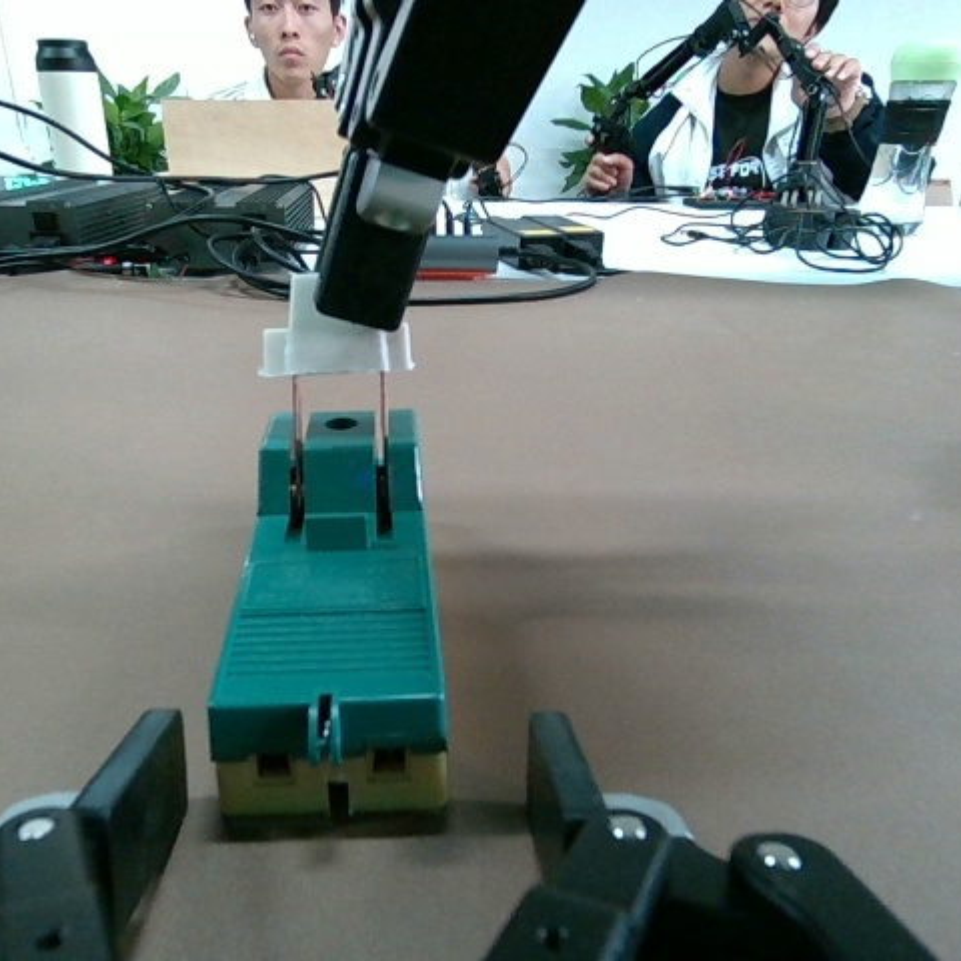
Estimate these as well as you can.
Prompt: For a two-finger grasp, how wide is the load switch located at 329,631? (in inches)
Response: roughly 1.7 inches

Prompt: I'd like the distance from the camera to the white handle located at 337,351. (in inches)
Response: roughly 7.8 inches

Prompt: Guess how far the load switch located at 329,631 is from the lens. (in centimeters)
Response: roughly 15.7 centimeters

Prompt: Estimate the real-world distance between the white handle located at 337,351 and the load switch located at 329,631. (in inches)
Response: roughly 3.0 inches

